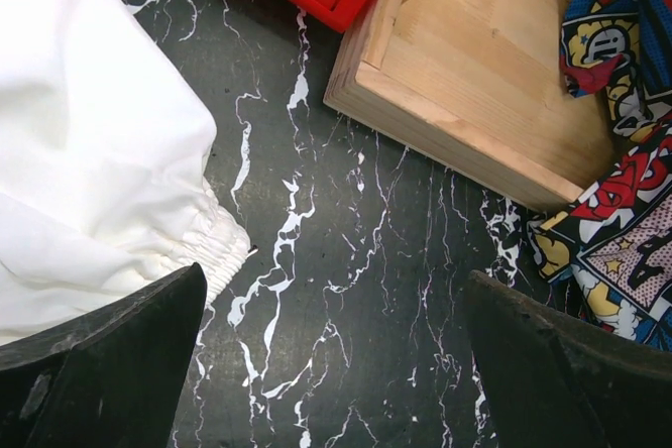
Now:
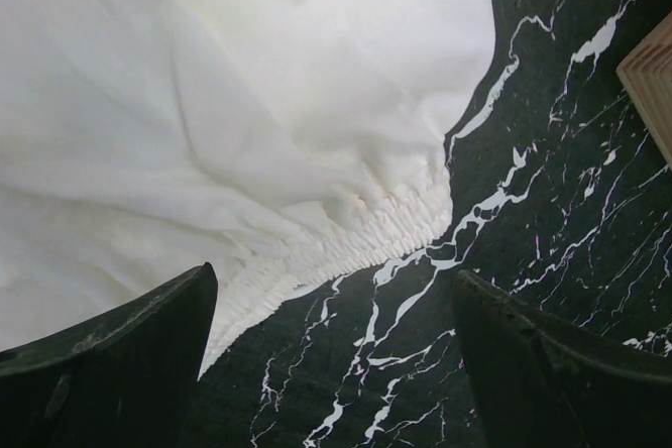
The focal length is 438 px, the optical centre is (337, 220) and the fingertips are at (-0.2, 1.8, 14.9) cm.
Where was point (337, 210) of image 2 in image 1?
[147, 271]
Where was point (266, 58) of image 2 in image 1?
[45, 188]
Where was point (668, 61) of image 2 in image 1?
[339, 83]
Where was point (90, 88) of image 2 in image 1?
out of view
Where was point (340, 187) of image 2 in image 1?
[142, 253]
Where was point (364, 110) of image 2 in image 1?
[131, 193]
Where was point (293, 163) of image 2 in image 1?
[92, 249]
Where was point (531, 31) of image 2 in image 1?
[247, 103]
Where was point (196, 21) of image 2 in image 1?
out of view
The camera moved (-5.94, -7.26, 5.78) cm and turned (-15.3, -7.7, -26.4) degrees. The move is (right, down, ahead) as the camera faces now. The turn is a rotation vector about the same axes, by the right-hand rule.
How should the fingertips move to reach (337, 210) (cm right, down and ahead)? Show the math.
Match in image 1: (147, 271)
Lens distortion: small
With the camera's turn undone = (147, 271) rotated by (15.3, 7.7, 26.4) degrees = (231, 82)
Shift in y = 82 - 210 = -128 px
Pixels from centre = 82 - 220 = -138 px
Depth = (focal length * move down - pixels from centre * move ahead) / shift = (438 * (-7.26) - (-138) * 5.78) / (-128) = (-3179.88 - (-797.64)) / (-128) = -2382.24 / (-128) = 18.6 cm
Right of the camera = (x - centre x) * depth / focal length = (337 - 337) * 18.6 / 438 = 0.0 cm
Down from the camera = (y - centre y) * depth / focal length = (210 - 220) * 18.6 / 438 = -0.4 cm
Offset = (right, down, depth) - fingertips = (0.0, -0.4, 18.6) - (-0.2, 1.8, 14.9) = (0.2, -2.2, 3.7) cm
Would the fingertips close on that exact spot? no
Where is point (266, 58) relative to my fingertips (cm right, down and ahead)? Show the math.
Match in image 1: (45, 188)
Lens distortion: small
With the camera's turn undone = (45, 188) rotated by (15.3, 7.7, 26.4) degrees = (170, -44)
Shift in y = -44 - 58 = -102 px
Pixels from centre = -44 - 220 = -264 px
Depth = (focal length * move down - pixels from centre * move ahead) / shift = (438 * (-7.26) - (-264) * 5.78) / (-102) = (-3179.88 - (-1525.92)) / (-102) = -1653.96 / (-102) = 16.2 cm
Right of the camera = (x - centre x) * depth / focal length = (266 - 337) * 16.2 / 438 = -2.6 cm
Down from the camera = (y - centre y) * depth / focal length = (58 - 220) * 16.2 / 438 = -6.0 cm
Offset = (right, down, depth) - fingertips = (-2.6, -6.0, 16.2) - (-0.2, 1.8, 14.9) = (-2.4, -7.8, 1.3) cm
Would the fingertips close on that exact spot? no
